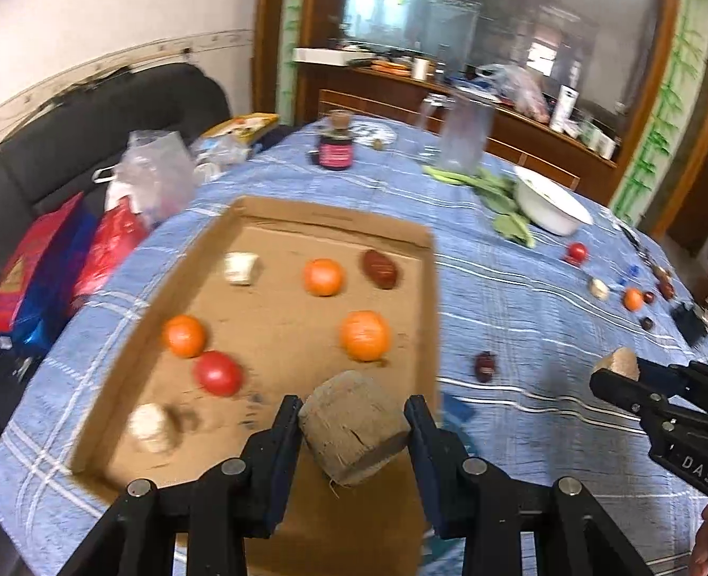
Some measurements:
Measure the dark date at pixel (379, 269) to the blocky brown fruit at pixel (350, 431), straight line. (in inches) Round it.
8
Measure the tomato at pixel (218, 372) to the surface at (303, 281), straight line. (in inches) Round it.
5
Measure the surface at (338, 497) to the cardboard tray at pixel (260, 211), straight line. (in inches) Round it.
11
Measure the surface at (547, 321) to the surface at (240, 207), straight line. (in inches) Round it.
14
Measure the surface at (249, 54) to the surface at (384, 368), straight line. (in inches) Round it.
69
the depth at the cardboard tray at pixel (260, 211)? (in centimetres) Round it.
33
